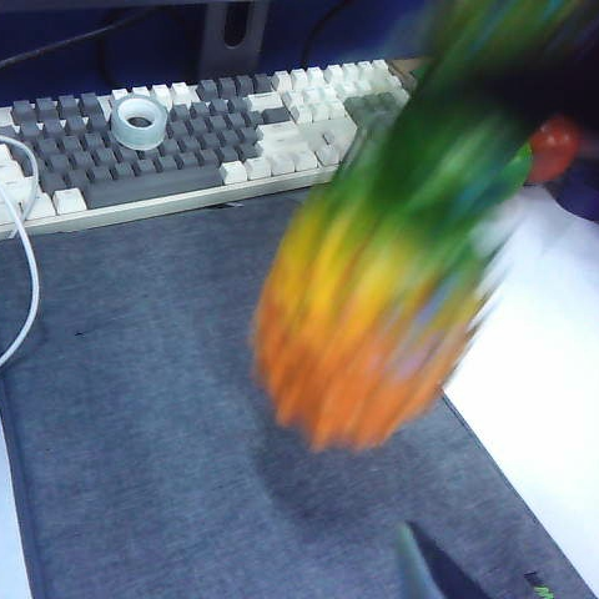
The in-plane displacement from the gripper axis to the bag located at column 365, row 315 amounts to 0.058 metres to the right and 0.032 metres down.
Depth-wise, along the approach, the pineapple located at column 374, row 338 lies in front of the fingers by 0.124 metres.
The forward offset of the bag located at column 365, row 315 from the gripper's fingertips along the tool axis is 0.126 metres.
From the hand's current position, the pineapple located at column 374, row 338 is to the right.
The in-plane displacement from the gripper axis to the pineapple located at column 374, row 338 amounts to 0.063 metres to the right and 0.042 metres down.
